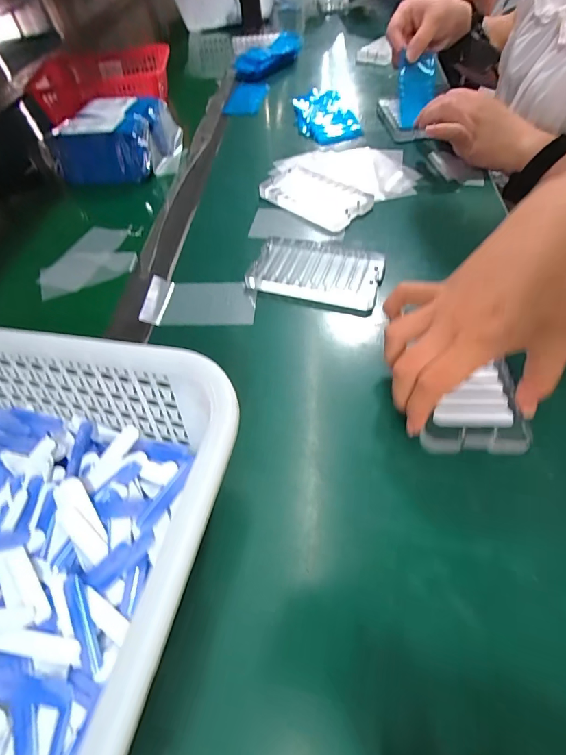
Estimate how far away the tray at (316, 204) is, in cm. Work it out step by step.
Edge pixels: (270, 175), (362, 215)
True size ≈ 11.8 cm
Size in the image = sqrt((362 - 270)^2 + (215 - 175)^2) = 100 px
Focal length ≈ 390 px
Distance = focal length * true size / size in the image = 390 * 11.8 / 100 = 46.0 cm
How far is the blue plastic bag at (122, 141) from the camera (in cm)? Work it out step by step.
Edge pixels: (45, 143), (183, 136)
True size ≈ 18.9 cm
Size in the image = sqrt((183 - 45)^2 + (143 - 136)^2) = 138 px
Distance = focal length * true size / size in the image = 390 * 18.9 / 138 = 53.4 cm
